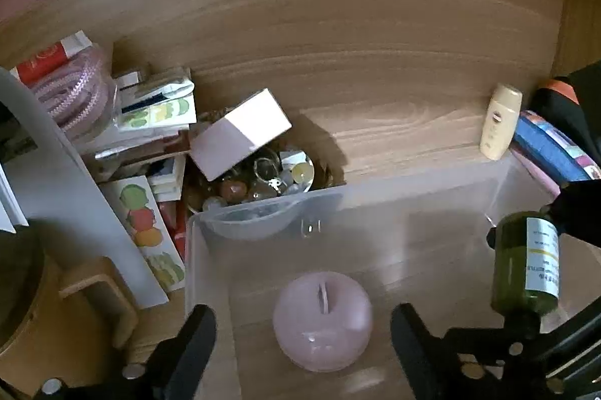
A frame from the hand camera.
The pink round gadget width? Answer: Roughly 58 mm
